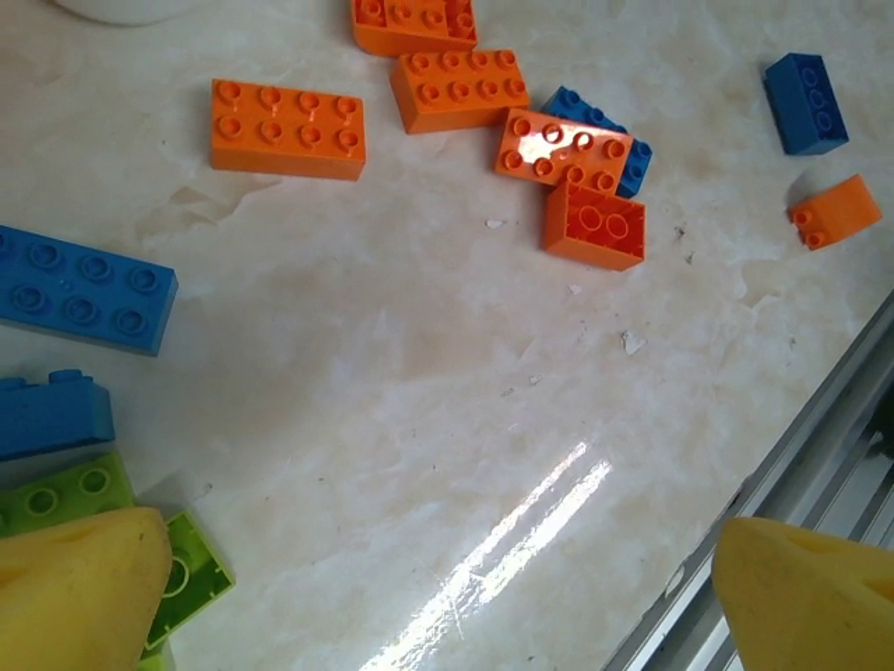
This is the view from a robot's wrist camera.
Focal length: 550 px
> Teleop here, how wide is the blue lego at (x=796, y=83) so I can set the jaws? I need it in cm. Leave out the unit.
4.0
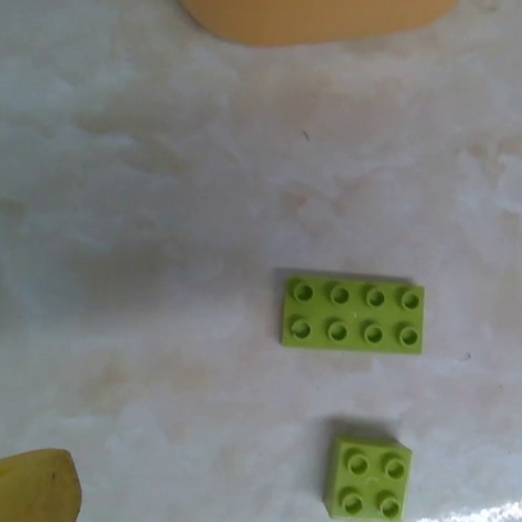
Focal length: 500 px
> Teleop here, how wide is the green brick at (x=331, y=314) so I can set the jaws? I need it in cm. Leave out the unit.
3.0
